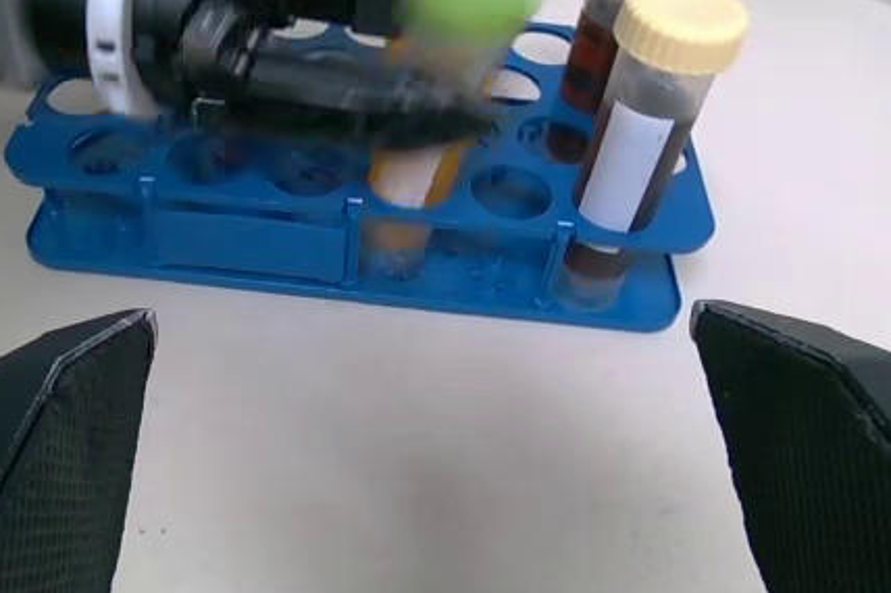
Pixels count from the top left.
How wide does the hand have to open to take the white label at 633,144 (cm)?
1.7 centimeters, roughly.
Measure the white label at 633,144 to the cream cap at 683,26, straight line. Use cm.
Straight line: 3.7 centimeters.
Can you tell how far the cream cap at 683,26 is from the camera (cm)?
Depth: 21.5 centimeters.
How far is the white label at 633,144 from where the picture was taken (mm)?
Depth: 240 millimeters.
